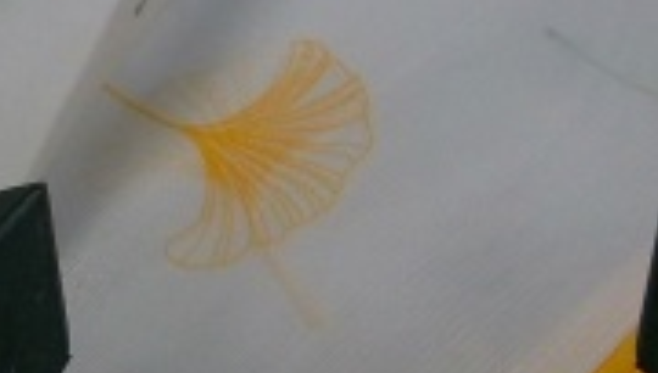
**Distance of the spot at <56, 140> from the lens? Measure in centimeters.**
~14.8 cm.

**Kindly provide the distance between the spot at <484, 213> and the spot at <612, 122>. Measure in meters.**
~0.036 m.

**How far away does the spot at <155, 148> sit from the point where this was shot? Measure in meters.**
~0.149 m.

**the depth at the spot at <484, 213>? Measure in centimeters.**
~14.7 cm.

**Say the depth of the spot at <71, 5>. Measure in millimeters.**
~166 mm.

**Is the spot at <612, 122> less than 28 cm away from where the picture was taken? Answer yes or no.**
Yes.

